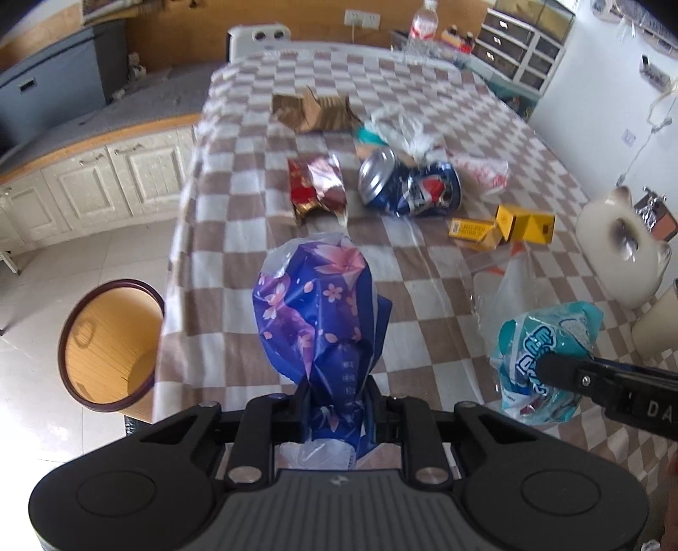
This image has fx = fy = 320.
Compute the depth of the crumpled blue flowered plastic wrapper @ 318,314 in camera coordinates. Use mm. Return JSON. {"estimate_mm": 130}
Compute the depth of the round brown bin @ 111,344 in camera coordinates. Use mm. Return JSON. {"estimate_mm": 552}
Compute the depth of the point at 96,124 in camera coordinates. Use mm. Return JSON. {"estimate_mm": 720}
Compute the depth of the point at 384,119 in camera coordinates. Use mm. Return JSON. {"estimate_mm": 333}
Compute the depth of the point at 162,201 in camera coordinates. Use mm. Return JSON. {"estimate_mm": 1090}
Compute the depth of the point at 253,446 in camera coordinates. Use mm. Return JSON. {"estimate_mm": 72}
